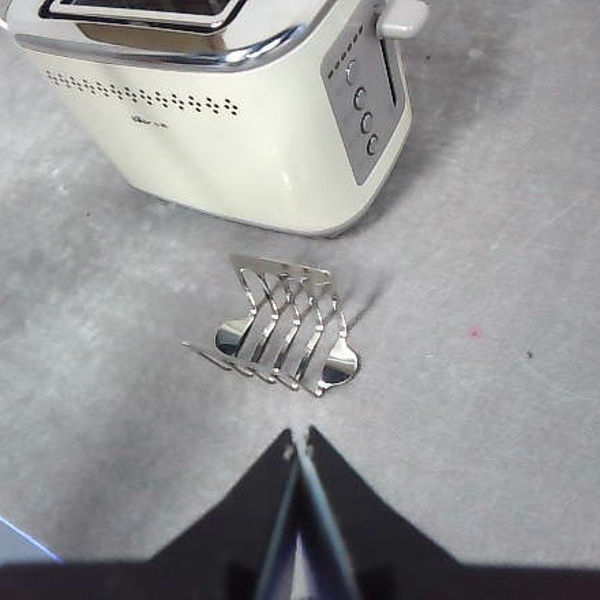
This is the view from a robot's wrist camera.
How far is the toaster near (257, 112) displaced sideways from the gripper fingers? Use a full sentence.
Laterally, the toaster near (257, 112) lies away from the gripper tips by 25 mm left.

camera to the toaster near (257, 112) distance pls
Use a full sentence.
The distance from the camera to the toaster near (257, 112) is 357 mm.

From the end effector's own viewpoint, up or down to point at the toaster near (257, 112)? Use a full sentence.
As shown by the wrist cam, the gripper reaches the toaster near (257, 112) in aim by moving up.

